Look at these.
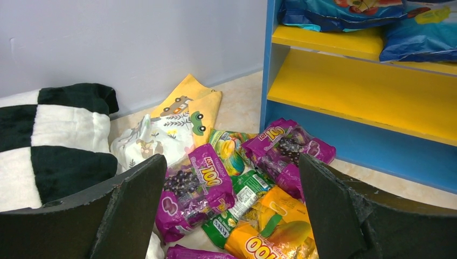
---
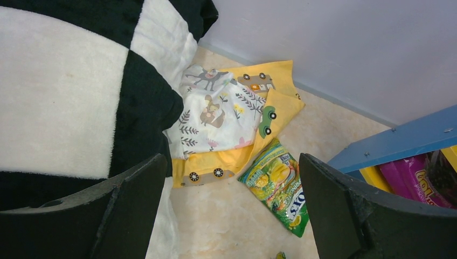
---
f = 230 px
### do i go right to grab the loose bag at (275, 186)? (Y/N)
Y

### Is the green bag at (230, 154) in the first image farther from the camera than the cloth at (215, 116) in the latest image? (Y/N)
Y

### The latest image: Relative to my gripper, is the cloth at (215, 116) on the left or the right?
left

